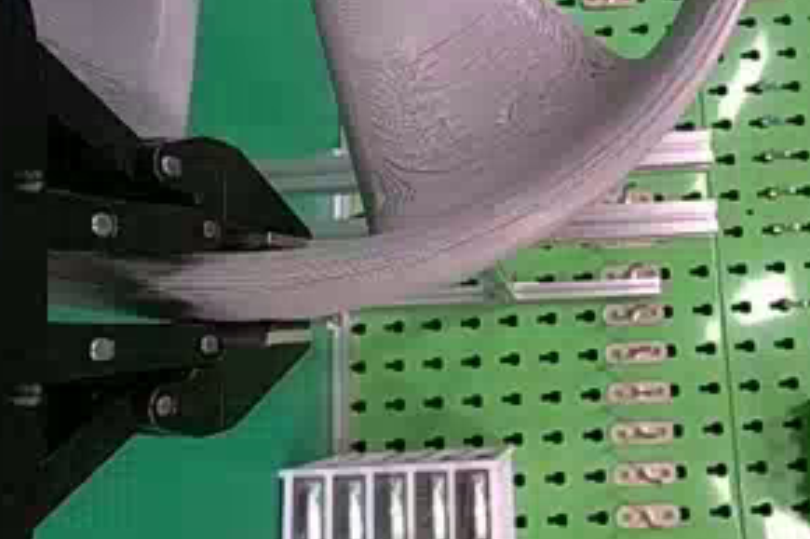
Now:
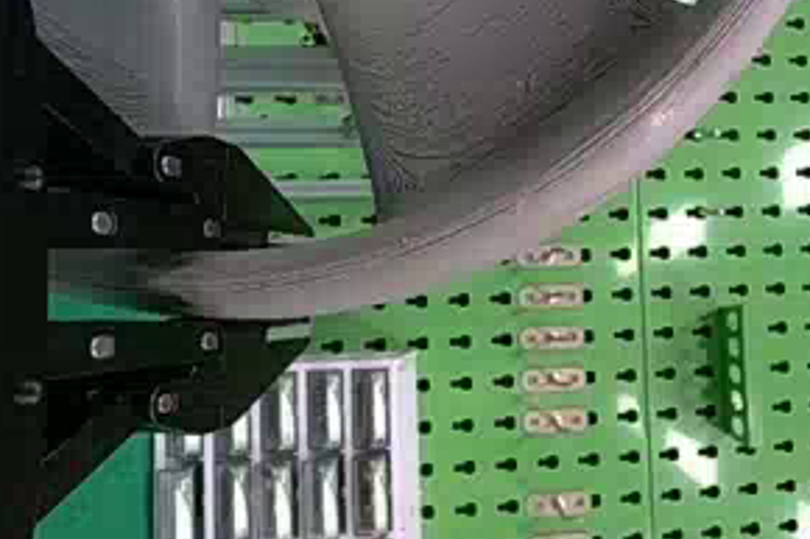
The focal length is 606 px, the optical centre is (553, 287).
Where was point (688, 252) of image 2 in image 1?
[774, 345]
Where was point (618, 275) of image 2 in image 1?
[705, 369]
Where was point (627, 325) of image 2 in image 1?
[715, 419]
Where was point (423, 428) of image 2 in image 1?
[519, 523]
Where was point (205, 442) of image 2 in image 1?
out of view
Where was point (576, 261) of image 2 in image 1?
[662, 356]
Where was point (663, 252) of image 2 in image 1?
[748, 346]
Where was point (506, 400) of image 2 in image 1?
[599, 496]
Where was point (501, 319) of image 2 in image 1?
[592, 415]
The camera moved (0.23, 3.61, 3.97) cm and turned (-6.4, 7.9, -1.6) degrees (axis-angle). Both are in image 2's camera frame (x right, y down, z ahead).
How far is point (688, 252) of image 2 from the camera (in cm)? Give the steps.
Match in image 1: (774, 345)
Lens distortion: small
Without the rotation = (774, 345) rotated by (6.4, -7.9, 1.6) degrees = (682, 281)
Disparity in y = 281 - 252 = 29 px
Pixels from centre = 281 - 287 = -6 px
Depth = (focal length * move down - pixels from centre * move ahead) / disparity = (606 * 3.61 - (-6) * 3.97) / 29 = (2187.66 - (-23.82)) / 29 = 2211.48 / 29 = 76.3 cm
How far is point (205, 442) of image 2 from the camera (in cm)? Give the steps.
Match in image 1: out of view, so can't triangulate
Depth by eye ~ 53.8 cm
